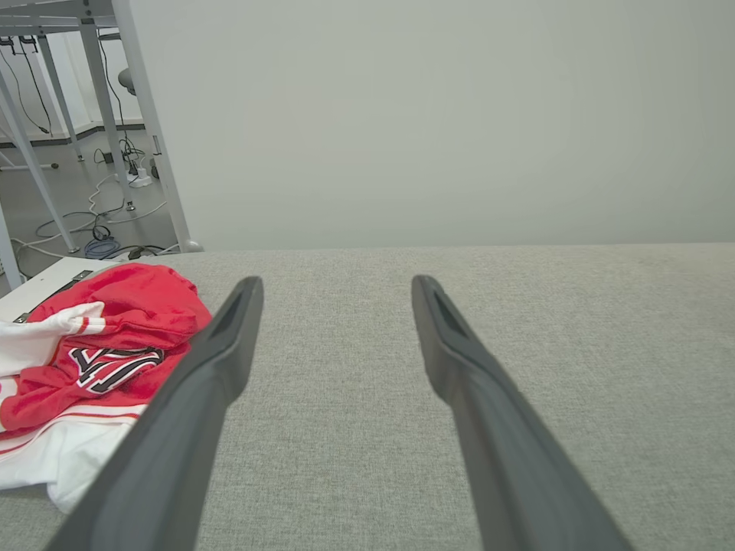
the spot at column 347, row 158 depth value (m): 0.64
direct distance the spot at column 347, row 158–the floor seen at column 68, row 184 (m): 1.88
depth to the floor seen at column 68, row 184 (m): 1.72
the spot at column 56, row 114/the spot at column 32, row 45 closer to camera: spot at column 32, row 45
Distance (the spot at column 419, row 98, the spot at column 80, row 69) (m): 2.81
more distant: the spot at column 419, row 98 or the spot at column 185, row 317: spot at column 419, row 98
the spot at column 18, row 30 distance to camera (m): 1.06
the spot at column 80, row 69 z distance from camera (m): 2.20
